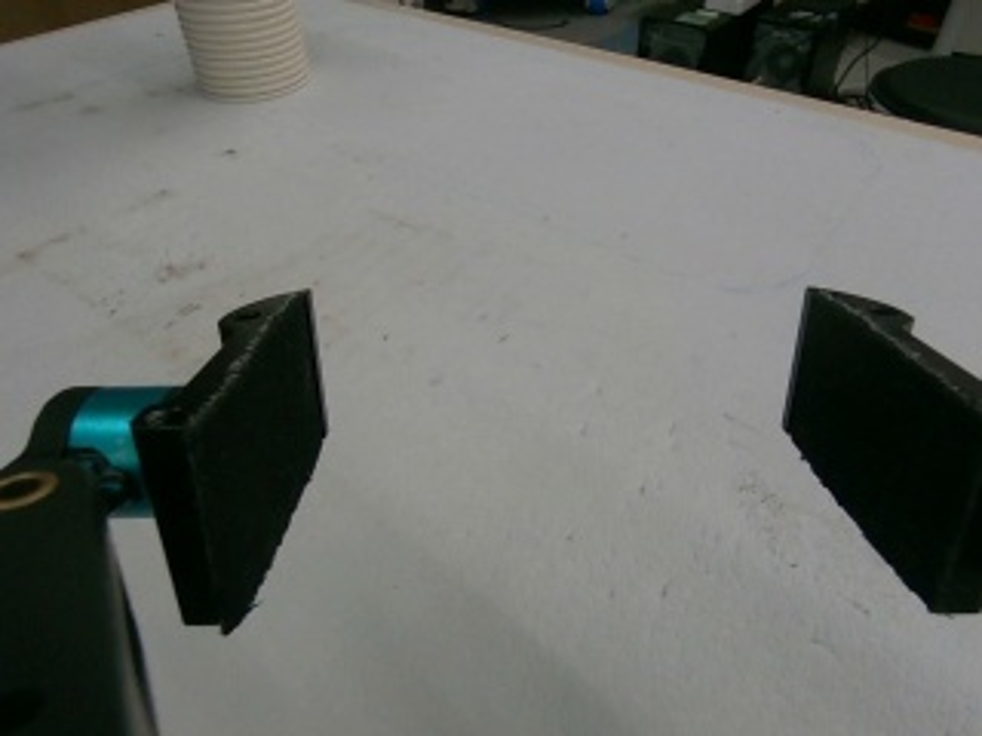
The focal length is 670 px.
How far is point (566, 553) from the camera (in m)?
0.182
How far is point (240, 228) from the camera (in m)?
0.309
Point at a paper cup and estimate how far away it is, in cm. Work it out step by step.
Position in the image: (243, 35)
Edges: (188, 50), (305, 50)
Apparent size = 305 - 188 = 117 px
True size ≈ 7.0 cm
Depth = focal length × true size / apparent size = 670 × 7.0 / 117 = 40.1 cm
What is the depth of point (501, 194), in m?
0.327
